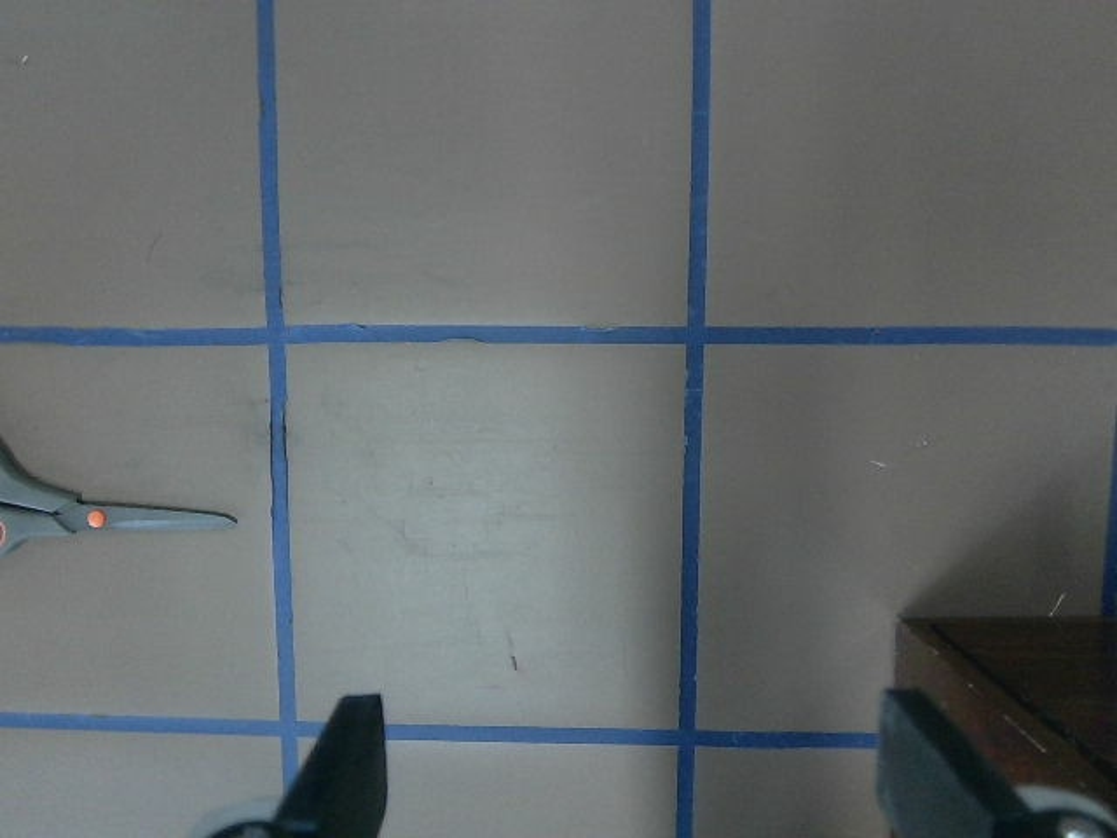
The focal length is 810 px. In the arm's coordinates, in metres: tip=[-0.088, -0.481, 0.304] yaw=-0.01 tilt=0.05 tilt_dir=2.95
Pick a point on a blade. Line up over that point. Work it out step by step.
Blade: pixel (82, 515)
Going straight down, the gripper lands at: (610, 468)
Offset right in the image ≈ -0.313 m
Offset up in the image ≈ -0.025 m
Image right, in the arm's axes = (cos(yaw), sin(yaw)) = (cos(-0.01), sin(-0.01)) = (1.000, -0.010)
Image up, in the arm's axes = (-sin(yaw), cos(yaw)) = (0.010, 1.000)
Move = offset right × image right + offset up × image up = -0.313 × (1.000, -0.010) + (-0.025) × (0.010, 1.000) = (-0.313, -0.022) m
New position = tip + move = (-0.088, -0.481) + (-0.313, -0.022) = (-0.401, -0.503) m
Distance to move = √((-0.313)² + (-0.022)²) = 0.314 m
Lined up before moving (within 0.02 m)? 0.314 ≥ 0.02, so no
